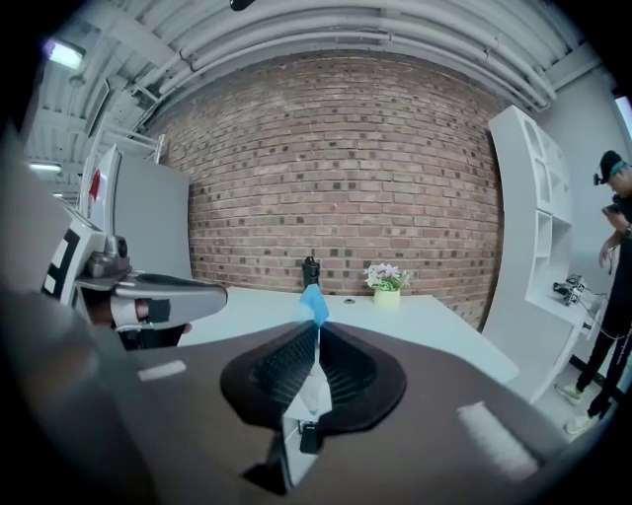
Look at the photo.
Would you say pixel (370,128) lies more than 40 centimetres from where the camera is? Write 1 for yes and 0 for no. 1
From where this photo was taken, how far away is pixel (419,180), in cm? 66.1 centimetres.
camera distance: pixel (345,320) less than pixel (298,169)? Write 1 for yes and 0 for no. 1
